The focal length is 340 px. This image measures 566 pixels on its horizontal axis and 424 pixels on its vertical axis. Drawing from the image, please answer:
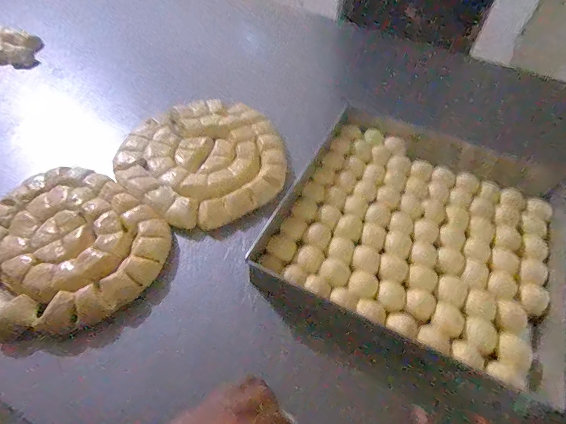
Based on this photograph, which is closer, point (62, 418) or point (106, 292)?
point (62, 418)

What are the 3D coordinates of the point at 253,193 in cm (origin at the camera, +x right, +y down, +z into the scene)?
(-5.0, -3.0, 59.7)

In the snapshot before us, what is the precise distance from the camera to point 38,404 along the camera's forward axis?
40.0 cm

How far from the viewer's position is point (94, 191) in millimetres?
572

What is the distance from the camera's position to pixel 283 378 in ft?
1.368

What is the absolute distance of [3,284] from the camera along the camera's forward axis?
0.467 m

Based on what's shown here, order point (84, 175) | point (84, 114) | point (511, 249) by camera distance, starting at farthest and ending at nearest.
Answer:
point (84, 114) > point (84, 175) > point (511, 249)

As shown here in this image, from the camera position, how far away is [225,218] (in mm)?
568

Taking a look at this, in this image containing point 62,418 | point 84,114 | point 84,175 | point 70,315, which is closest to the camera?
point 62,418

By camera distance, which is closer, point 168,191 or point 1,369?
point 1,369

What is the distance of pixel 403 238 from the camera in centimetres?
53.9

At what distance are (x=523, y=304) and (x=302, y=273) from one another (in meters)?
0.317

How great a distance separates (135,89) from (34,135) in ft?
1.003

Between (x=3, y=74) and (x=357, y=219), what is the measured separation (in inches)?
34.14

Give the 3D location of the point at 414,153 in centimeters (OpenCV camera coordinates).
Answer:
(25.2, -11.2, 65.9)

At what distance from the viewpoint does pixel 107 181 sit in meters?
0.592

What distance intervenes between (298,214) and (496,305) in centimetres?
31.7

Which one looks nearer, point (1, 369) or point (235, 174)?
point (1, 369)

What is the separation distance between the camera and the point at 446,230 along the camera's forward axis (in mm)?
549

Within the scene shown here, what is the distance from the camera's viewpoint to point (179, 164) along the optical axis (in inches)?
24.68

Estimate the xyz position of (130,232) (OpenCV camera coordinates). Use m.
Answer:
(-0.229, 0.032, 0.520)

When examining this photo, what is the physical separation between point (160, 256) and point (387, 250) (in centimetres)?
34.7

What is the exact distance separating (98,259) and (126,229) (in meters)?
0.060
